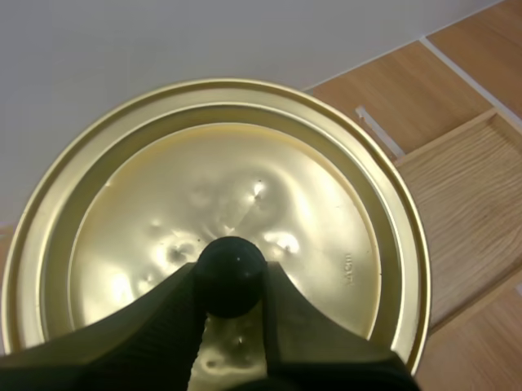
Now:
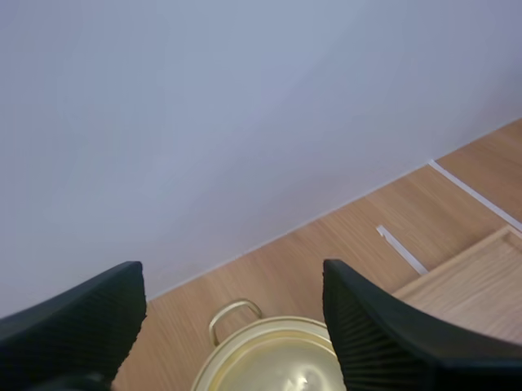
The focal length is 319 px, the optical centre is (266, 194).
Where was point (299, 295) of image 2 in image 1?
hidden
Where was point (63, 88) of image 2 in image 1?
out of view
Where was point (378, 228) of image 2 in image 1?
[358, 109]
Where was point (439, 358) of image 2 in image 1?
on the gripper
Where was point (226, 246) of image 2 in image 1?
hidden
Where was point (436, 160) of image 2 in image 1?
[428, 35]
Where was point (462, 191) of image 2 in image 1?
[450, 71]
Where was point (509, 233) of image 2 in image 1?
[495, 116]
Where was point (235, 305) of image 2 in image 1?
hidden
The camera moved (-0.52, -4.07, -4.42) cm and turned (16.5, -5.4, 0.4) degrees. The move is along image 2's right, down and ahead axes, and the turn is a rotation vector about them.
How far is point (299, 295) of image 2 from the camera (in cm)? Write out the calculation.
Same point in image 1: hidden, so can't triangulate
Depth by eye ≈ 39.3 cm
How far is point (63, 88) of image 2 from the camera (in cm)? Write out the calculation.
Same point in image 1: out of view, so can't triangulate
Depth by eye ≈ 18.9 cm
